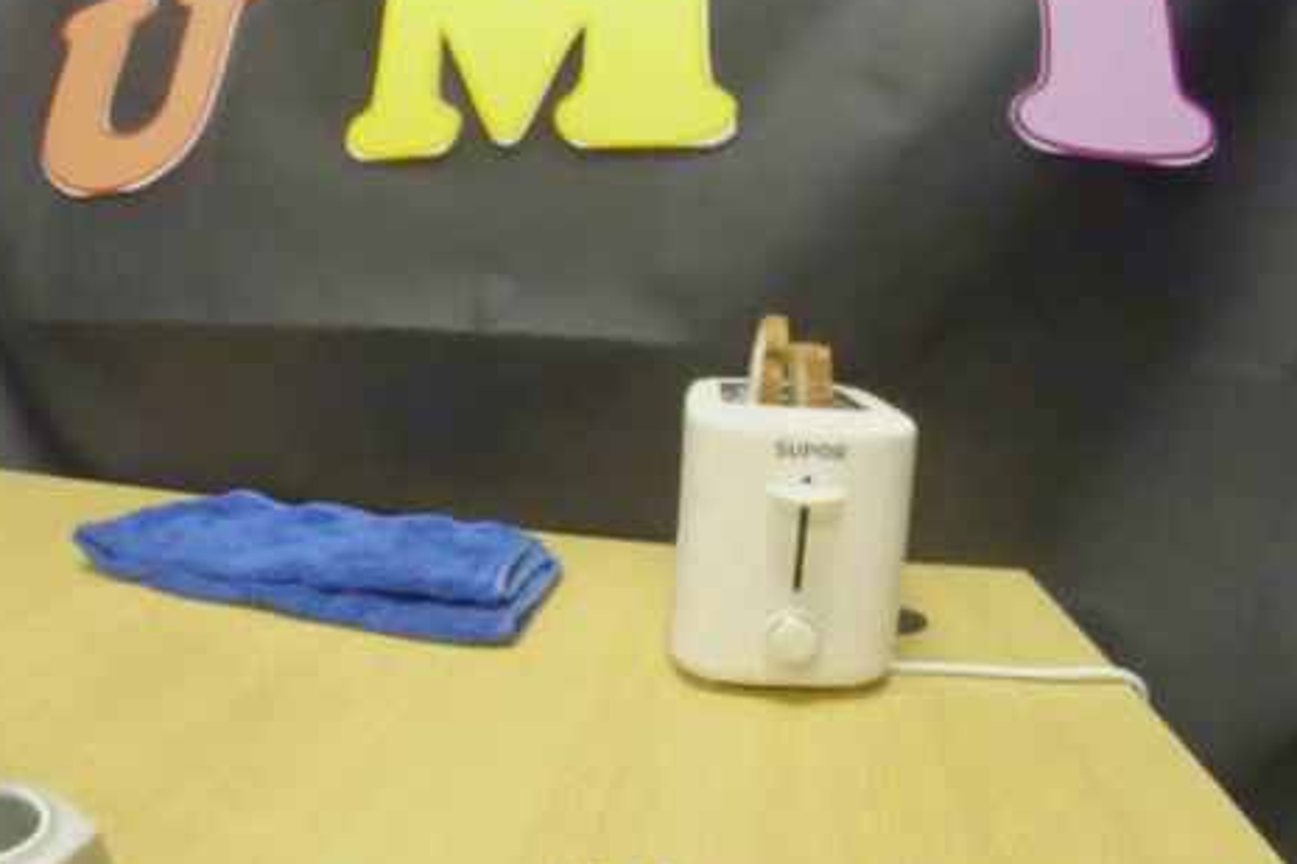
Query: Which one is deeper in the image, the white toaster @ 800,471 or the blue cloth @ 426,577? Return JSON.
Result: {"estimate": "blue cloth"}
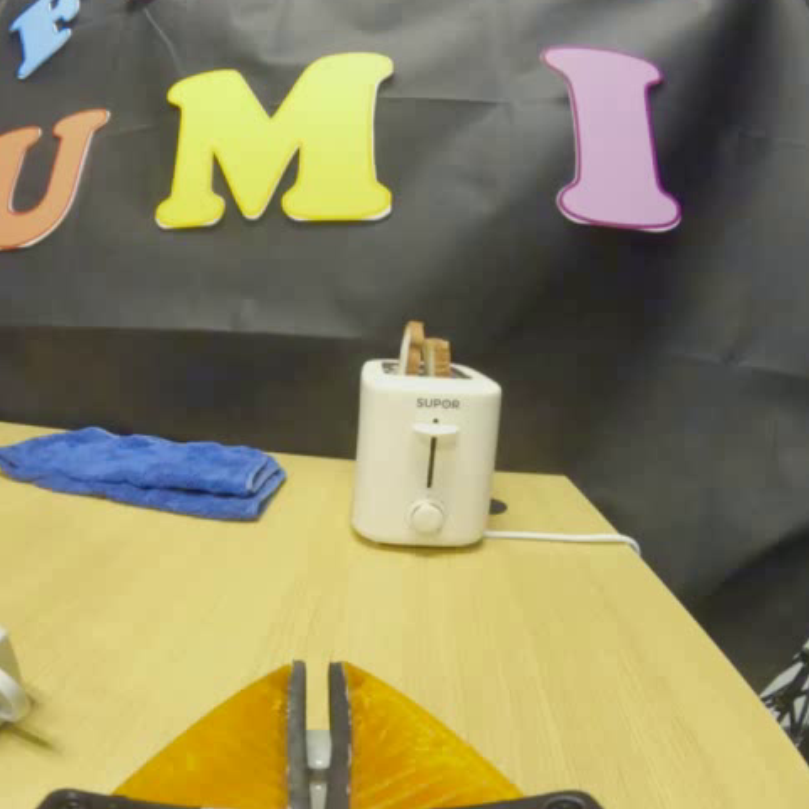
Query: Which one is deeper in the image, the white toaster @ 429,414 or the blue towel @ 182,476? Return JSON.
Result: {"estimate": "blue towel"}
